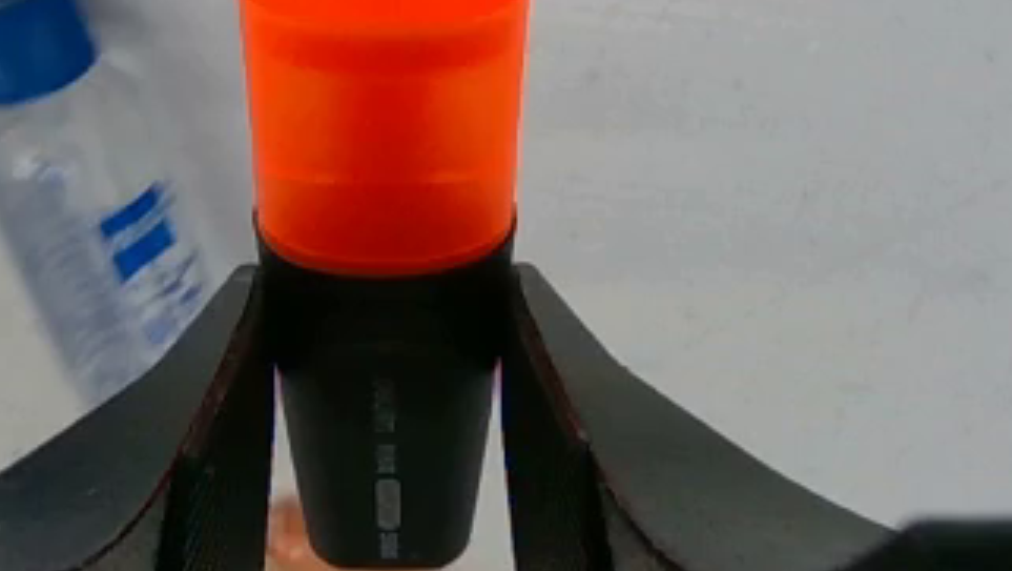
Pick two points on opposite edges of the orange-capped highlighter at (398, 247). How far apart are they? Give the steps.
Physical size ≈ 2.7 cm
Edge pixels: (263, 247), (509, 247)
Size in the image = 509 - 263 = 246 px
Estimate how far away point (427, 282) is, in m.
0.13
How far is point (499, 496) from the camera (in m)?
0.30
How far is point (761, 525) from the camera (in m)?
0.07
